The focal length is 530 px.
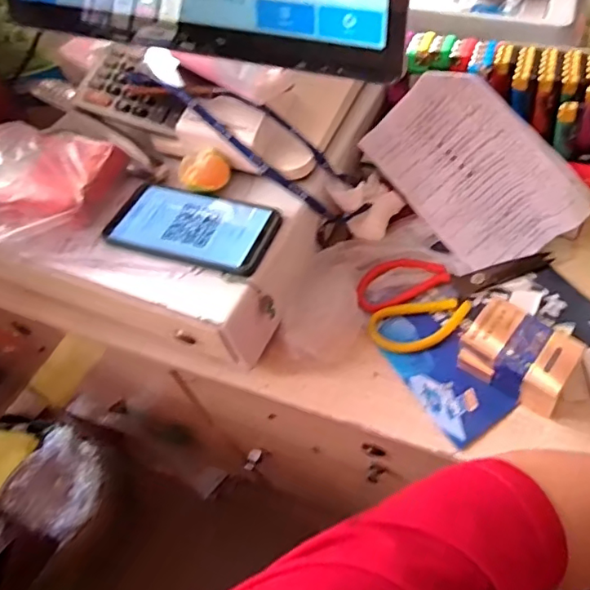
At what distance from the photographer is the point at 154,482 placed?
123.7 cm

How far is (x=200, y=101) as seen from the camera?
1.646ft

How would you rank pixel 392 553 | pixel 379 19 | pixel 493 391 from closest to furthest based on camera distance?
pixel 392 553 → pixel 379 19 → pixel 493 391

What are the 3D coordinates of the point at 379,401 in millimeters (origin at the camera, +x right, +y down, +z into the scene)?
(77, 91, 486)

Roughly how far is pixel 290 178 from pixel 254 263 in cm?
9.5

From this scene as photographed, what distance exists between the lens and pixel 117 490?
124.9 cm

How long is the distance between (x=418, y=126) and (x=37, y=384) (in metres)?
1.128

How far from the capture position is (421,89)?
494 mm

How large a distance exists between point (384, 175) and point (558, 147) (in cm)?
17.9

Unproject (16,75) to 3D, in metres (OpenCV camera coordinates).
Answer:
(-0.303, -0.247, 0.616)

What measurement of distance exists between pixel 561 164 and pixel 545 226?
2.81 inches

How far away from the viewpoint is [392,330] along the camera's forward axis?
51.4cm

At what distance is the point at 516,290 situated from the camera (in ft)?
1.651

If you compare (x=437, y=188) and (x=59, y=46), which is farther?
(x=59, y=46)

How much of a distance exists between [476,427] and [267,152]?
0.306m

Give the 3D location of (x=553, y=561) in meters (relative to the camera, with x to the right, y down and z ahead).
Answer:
(0.139, 0.140, 0.289)

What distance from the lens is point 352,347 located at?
0.506 metres

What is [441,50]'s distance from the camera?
20.98 inches

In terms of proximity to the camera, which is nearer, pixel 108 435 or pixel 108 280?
pixel 108 280

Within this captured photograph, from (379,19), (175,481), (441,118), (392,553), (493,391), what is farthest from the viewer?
(175,481)

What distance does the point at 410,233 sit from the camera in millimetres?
549

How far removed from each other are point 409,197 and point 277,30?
22.8 cm

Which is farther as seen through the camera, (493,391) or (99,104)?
(99,104)
